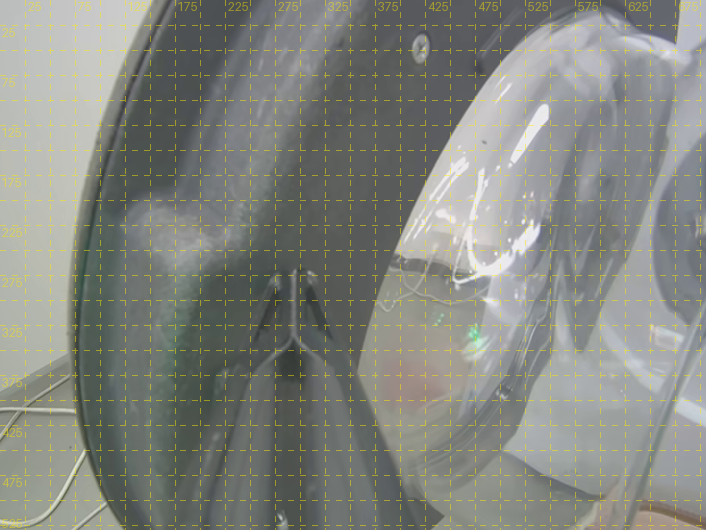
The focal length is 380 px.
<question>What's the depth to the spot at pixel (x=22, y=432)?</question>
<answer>It's about 66.6 centimeters away.</answer>
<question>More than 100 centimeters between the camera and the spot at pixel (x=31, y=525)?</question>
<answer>No</answer>
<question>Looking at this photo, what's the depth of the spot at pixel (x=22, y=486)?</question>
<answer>Roughly 58.4 centimeters from the viewpoint.</answer>
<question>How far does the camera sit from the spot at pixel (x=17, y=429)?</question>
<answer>About 66.8 centimeters from the camera.</answer>
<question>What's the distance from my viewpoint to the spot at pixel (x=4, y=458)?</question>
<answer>Roughly 62.1 centimeters from the viewpoint.</answer>
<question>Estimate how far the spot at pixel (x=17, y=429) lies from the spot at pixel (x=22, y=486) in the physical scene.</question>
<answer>Just about 13.9 centimeters.</answer>
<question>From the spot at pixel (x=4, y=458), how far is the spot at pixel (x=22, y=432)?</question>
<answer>I'd say 5.6 centimeters.</answer>
